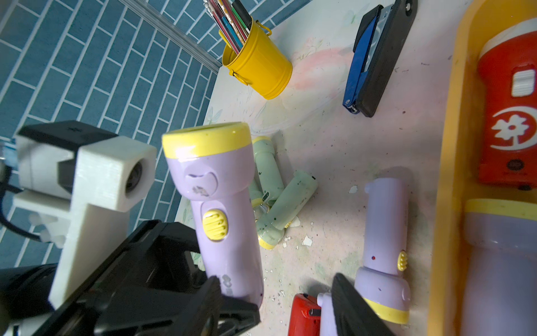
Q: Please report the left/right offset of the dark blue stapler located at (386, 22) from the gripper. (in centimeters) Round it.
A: Relative to the jaws, the side-to-side position of the dark blue stapler located at (386, 22) is 15 cm right.
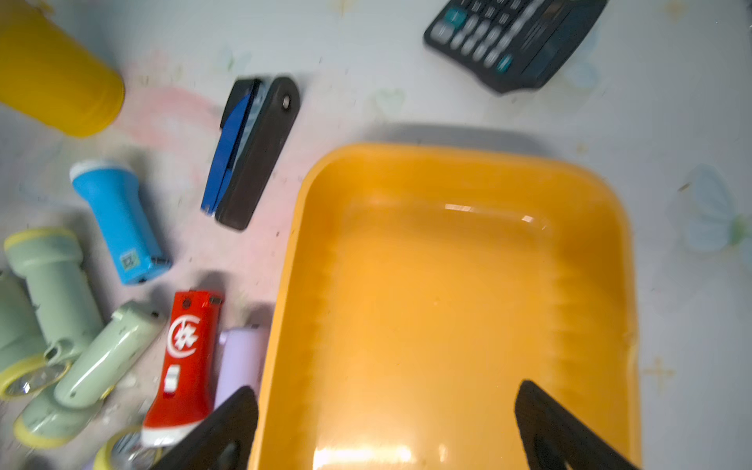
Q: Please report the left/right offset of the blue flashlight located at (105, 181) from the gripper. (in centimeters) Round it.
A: Relative to the jaws, the side-to-side position of the blue flashlight located at (105, 181) is 27 cm left.
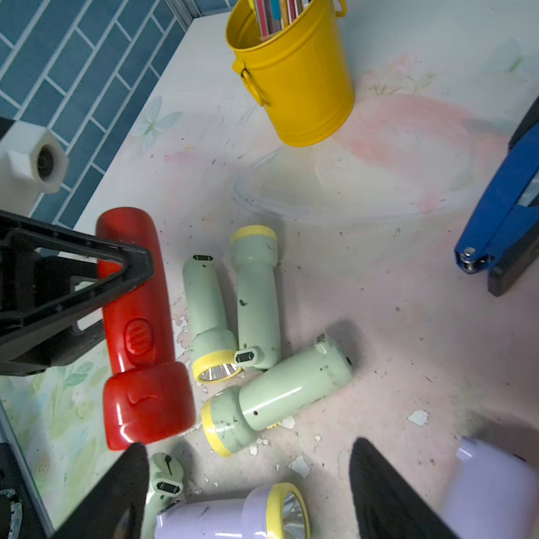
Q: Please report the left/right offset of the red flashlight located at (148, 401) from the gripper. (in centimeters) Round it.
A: Relative to the jaws, the side-to-side position of the red flashlight located at (148, 401) is 4 cm left.
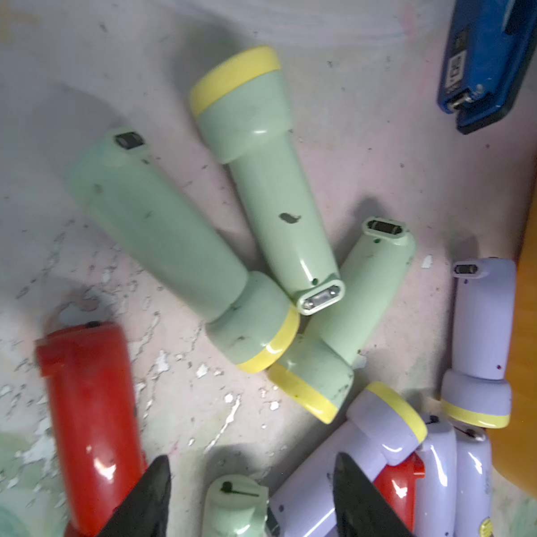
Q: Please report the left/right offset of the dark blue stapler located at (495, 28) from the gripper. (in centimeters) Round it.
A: Relative to the jaws, the side-to-side position of the dark blue stapler located at (495, 28) is 16 cm right.
